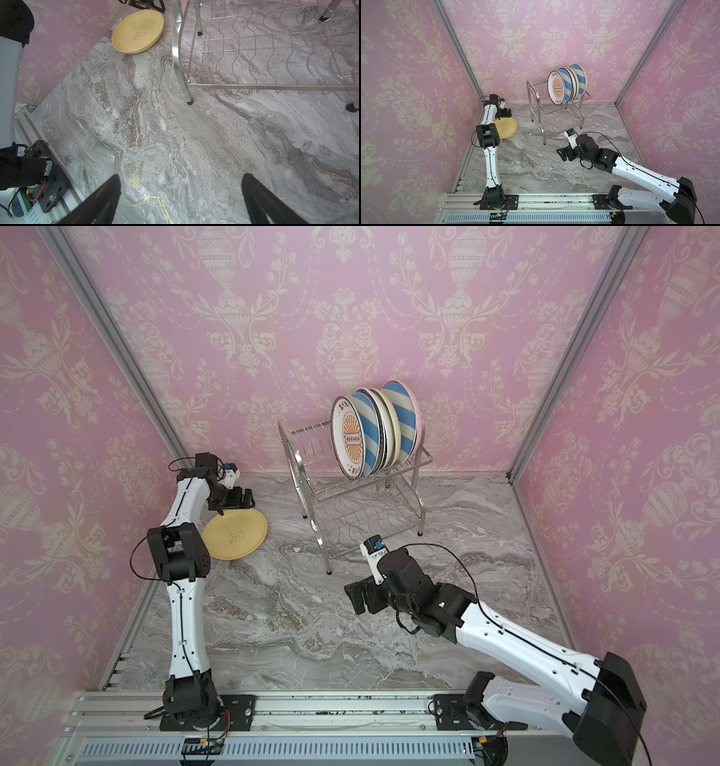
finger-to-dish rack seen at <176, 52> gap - 7.2 in.
